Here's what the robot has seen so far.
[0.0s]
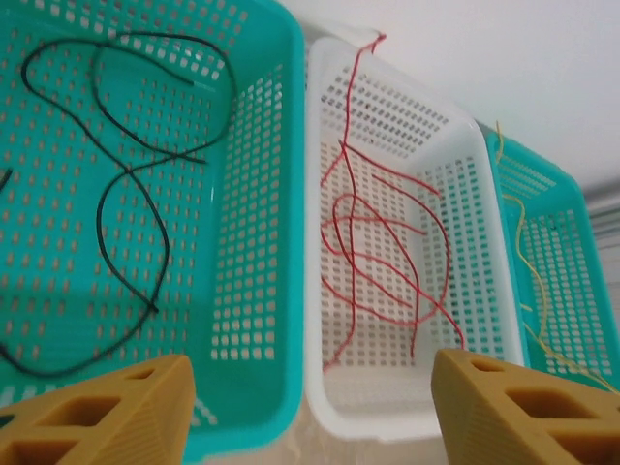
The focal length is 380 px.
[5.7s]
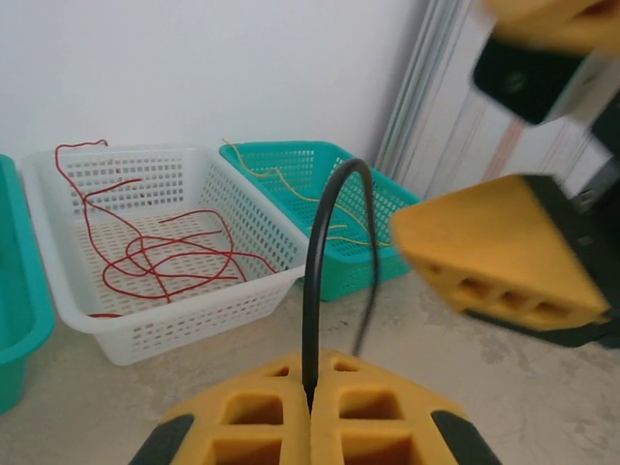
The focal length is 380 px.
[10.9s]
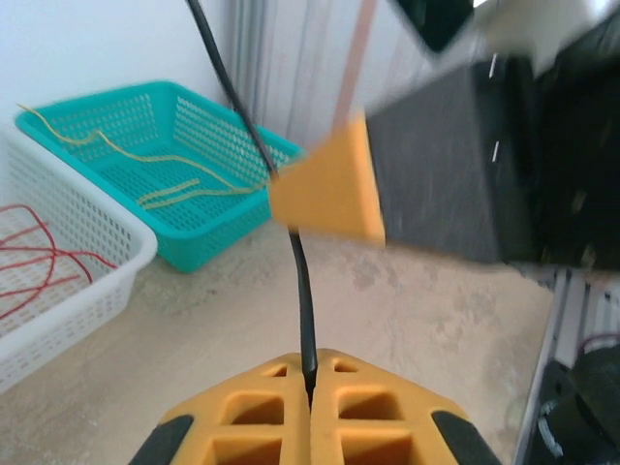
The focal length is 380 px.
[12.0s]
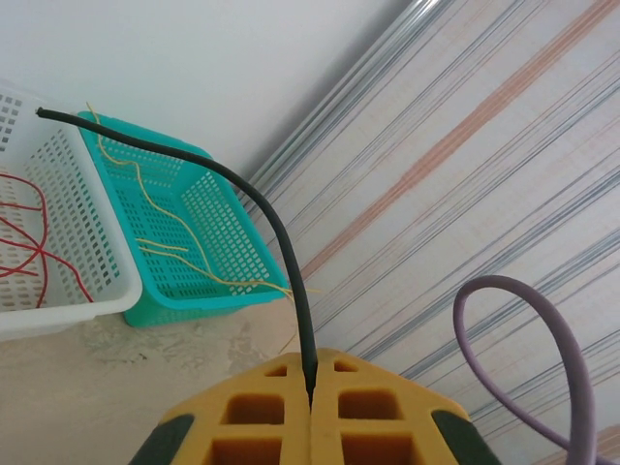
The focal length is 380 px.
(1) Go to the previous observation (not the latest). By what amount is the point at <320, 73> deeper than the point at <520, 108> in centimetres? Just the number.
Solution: 63.0
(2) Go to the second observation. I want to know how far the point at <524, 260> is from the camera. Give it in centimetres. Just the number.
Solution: 11.5
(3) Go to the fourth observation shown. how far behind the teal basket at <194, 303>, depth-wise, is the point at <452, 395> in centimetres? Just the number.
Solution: 23.2
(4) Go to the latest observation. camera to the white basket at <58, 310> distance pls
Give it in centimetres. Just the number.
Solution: 32.6
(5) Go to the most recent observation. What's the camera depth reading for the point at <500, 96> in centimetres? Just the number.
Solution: 68.2
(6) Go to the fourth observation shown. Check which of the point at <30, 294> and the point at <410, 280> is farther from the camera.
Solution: point at <410, 280>
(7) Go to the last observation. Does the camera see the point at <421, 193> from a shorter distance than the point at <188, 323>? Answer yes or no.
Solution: No.
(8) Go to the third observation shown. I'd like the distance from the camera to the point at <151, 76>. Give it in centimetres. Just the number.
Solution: 72.3
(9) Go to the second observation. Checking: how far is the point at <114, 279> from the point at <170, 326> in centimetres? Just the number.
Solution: 16.0
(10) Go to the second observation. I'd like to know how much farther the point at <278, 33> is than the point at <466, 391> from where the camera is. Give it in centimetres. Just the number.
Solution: 22.0
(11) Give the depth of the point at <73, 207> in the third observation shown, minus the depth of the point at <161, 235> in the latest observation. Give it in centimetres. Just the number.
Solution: -19.8
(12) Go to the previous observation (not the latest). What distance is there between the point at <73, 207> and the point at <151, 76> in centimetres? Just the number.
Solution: 38.6
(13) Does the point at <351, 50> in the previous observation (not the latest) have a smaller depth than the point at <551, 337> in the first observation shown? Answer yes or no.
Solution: No.
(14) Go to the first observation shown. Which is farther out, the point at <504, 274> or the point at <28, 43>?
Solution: point at <504, 274>
